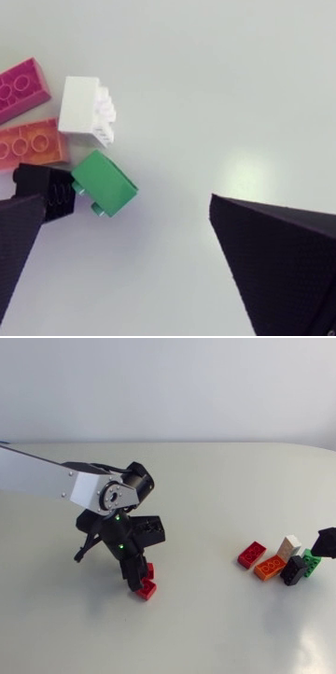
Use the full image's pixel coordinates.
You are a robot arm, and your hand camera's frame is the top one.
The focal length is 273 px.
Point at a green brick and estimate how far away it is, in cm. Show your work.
Position in the image: (106, 183)
Edge pixels: (81, 162), (122, 207)
Size in pixels = sqrt((122 - 81)^2 + (207 - 162)^2) = 61 px
Real size ≈ 3.1 cm
Distance from the camera = focal length * real size / size in pixels = 273 * 3.1 / 61 = 13.9 cm
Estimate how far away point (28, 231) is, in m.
0.10
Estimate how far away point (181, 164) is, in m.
0.20
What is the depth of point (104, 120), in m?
0.16
